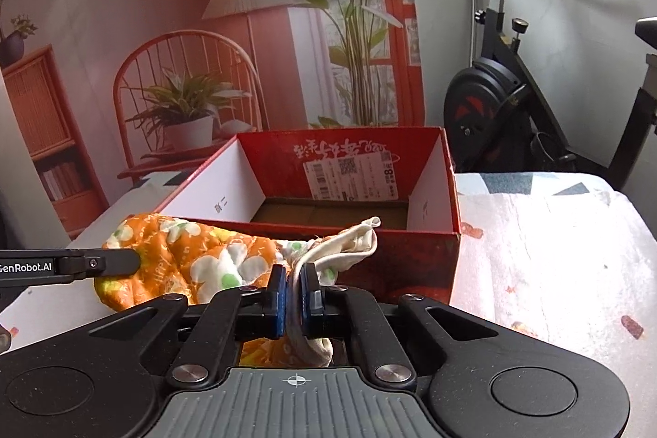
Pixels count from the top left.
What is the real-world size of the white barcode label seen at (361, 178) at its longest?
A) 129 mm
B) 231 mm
A
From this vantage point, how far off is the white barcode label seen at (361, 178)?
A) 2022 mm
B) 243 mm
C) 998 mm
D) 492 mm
D
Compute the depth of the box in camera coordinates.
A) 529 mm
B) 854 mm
A
